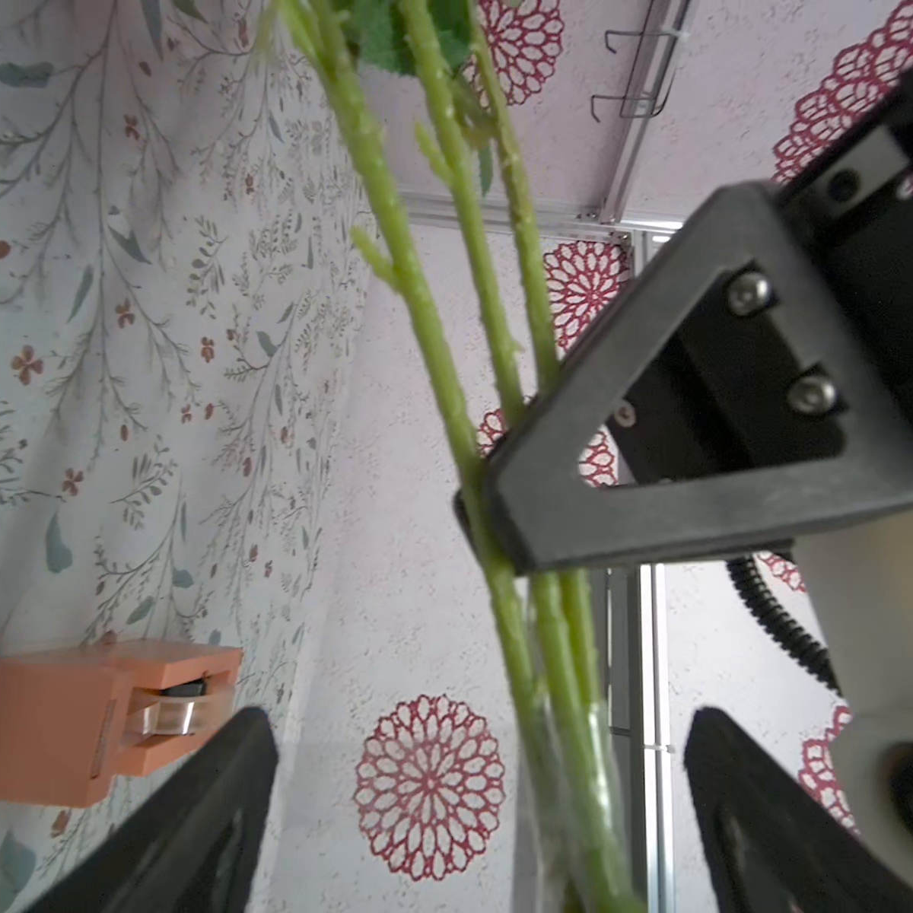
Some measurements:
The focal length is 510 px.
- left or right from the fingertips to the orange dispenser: left
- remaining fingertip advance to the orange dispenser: 6.6 cm
